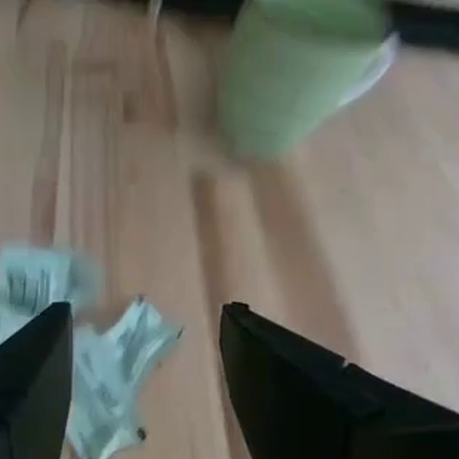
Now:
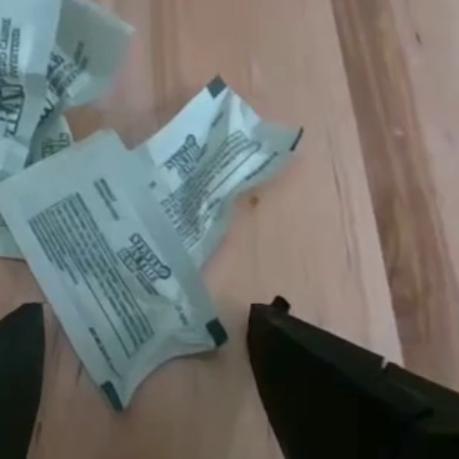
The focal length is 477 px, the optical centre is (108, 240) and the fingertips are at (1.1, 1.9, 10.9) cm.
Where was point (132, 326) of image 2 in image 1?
[100, 431]
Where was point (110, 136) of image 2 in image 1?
[90, 328]
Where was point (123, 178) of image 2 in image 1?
[96, 351]
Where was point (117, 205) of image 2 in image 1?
[93, 366]
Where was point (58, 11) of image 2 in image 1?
[68, 266]
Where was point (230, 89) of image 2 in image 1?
[147, 301]
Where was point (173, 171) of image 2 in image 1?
[120, 346]
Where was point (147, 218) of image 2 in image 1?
[107, 373]
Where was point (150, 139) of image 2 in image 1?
[109, 330]
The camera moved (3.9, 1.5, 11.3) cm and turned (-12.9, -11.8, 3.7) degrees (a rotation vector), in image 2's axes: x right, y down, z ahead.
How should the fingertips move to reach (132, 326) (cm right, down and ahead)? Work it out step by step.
Same point in image 1: (100, 431)
Lens distortion: small
Corrected for the turn = (100, 431) rotated by (12.9, 11.8, -3.7) degrees = (206, 314)
Parallax in x = 206 - 132 = 74 px
Pixels from centre = 206 - 108 = 98 px
Depth = (focal length * move right - pixels from centre * move ahead) / parallax = (477 * 3.9 - 98 * 11.3) / 74 = (1860.3 - 1107.4) / 74 = 752.9 / 74 = 10.2 cm
Right of the camera = (x - centre x) * depth / focal length = (132 - 108) * 10.2 / 477 = 0.5 cm
Down from the camera = (y - centre y) * depth / focal length = (326 - 240) * 10.2 / 477 = 1.8 cm
From the fingertips = (right, down, depth) - fingertips = (0.5, 1.8, 10.2) - (1.1, 1.9, 10.9) = (-0.6, -0.1, -0.7) cm
Between the fingers? yes
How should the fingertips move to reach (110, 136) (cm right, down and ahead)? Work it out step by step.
Same point in image 1: (90, 328)
Lens distortion: small
Corrected for the turn = (90, 328) rotated by (12.9, 11.8, -3.7) degrees = (191, 218)
Parallax in y = 218 - 136 = 82 px
Pixels from centre = 218 - 240 = -22 px
Depth = (focal length * move down - pixels from centre * move ahead) / parallax = (477 * 1.5 - (-22) * 11.3) / 82 = (715.5 - (-248.6)) / 82 = 964.1 / 82 = 11.8 cm
Right of the camera = (x - centre x) * depth / focal length = (110 - 108) * 11.8 / 477 = 0.0 cm
Down from the camera = (y - centre y) * depth / focal length = (136 - 240) * 11.8 / 477 = -2.6 cm
From the fingertips = (right, down, depth) - fingertips = (0.0, -2.6, 11.8) - (1.1, 1.9, 10.9) = (-1.1, -4.5, 0.9) cm
Between the fingers? no
